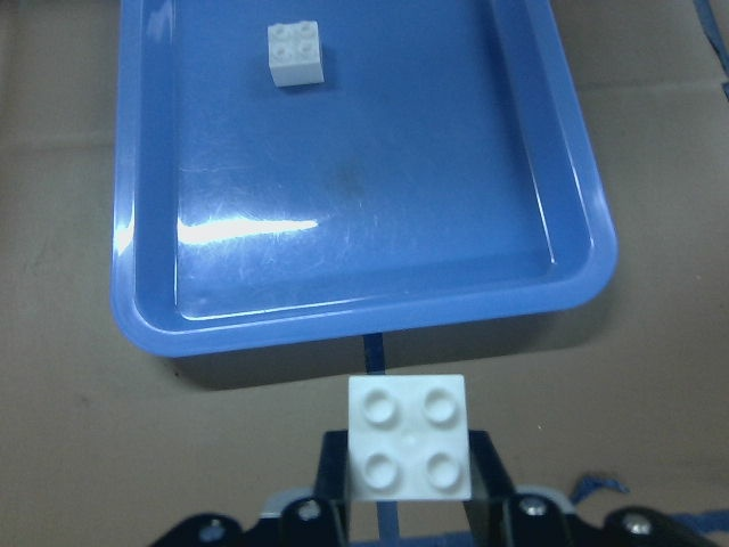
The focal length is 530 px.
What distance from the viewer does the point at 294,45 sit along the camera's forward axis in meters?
0.331

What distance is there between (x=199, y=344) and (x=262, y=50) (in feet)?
0.682

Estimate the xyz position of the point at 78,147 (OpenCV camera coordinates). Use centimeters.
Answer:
(-19.0, -7.9, 34.0)

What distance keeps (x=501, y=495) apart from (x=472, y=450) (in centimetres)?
2.3

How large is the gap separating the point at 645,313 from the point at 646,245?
0.041 m

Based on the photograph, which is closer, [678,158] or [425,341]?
[425,341]

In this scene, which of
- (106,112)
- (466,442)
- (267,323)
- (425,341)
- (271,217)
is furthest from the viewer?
(106,112)

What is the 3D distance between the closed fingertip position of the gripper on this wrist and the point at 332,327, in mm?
113

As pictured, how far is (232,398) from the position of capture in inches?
11.25

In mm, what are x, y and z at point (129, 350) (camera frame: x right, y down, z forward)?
(-136, 45, 297)

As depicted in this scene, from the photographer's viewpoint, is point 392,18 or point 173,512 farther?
point 392,18

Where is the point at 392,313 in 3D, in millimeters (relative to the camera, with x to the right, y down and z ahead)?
(11, 22, 265)

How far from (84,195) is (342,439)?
26.9 cm

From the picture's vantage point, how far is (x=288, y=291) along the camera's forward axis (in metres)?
0.303

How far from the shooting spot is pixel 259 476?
0.273 metres

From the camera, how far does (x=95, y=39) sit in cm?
36.7

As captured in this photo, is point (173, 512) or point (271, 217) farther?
point (271, 217)

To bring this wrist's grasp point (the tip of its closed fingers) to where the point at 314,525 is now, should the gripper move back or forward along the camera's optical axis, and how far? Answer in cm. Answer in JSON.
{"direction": "back", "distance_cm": 5.3}

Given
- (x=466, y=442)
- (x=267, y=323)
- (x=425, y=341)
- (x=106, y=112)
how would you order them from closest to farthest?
(x=466, y=442)
(x=267, y=323)
(x=425, y=341)
(x=106, y=112)

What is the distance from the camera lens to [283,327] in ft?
0.869

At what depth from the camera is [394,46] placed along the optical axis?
35.2cm

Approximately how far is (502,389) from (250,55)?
0.882 ft

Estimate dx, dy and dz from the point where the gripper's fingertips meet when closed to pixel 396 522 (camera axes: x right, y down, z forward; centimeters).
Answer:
(0.2, 6.6, 10.4)

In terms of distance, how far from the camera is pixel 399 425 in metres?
0.139

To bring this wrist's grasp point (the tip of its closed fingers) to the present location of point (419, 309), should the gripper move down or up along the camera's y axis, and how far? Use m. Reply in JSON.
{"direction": "up", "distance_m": 0.040}

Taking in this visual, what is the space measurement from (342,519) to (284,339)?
157 mm

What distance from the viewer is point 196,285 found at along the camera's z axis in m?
0.306
